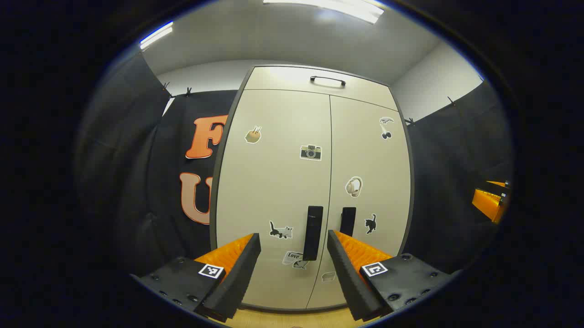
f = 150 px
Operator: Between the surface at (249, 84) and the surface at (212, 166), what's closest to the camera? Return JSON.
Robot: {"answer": "surface at (249, 84)"}
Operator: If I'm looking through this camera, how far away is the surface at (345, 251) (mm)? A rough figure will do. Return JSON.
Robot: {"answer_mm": 98}
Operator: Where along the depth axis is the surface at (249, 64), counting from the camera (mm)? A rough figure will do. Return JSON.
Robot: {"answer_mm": 1655}
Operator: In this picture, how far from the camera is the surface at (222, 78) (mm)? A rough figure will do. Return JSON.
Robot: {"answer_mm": 1529}
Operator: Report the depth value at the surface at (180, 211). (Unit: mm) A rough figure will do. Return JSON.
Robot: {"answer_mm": 593}
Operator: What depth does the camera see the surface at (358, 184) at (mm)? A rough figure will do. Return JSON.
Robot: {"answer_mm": 296}
